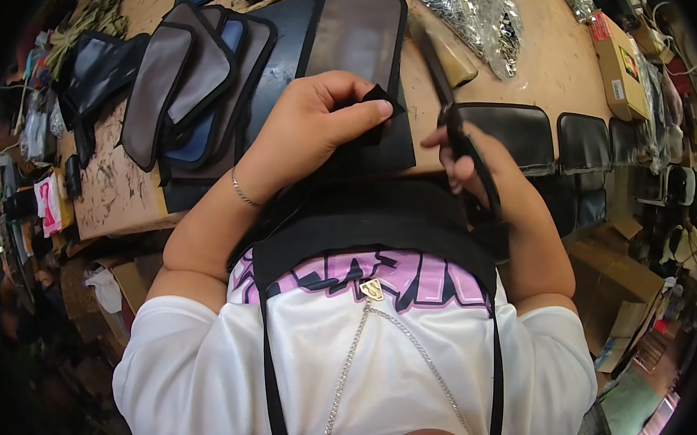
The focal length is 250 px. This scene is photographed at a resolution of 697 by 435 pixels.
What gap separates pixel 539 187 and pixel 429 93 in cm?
52.0

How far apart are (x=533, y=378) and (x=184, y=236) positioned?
35.7cm

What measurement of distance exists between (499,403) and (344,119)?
9.71 inches

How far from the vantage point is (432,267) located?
7.67 inches

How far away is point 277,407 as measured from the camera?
0.121m

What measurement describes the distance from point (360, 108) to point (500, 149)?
0.142 metres

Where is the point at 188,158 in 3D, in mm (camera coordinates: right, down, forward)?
(-226, -82, 289)

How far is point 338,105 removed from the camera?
0.190 meters

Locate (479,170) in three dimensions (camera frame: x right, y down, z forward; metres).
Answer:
(0.108, -0.039, 0.181)

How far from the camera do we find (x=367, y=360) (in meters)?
0.162

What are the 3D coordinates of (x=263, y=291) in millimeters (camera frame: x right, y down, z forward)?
(-69, 60, 186)

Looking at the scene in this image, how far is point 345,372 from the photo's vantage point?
0.152 meters

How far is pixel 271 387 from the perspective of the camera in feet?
0.427

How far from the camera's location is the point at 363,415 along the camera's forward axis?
0.418 feet

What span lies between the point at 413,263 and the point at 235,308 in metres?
0.147

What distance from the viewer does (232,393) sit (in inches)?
4.58

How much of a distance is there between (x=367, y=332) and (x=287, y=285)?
0.073 metres

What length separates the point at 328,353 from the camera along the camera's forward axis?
16.0 centimetres
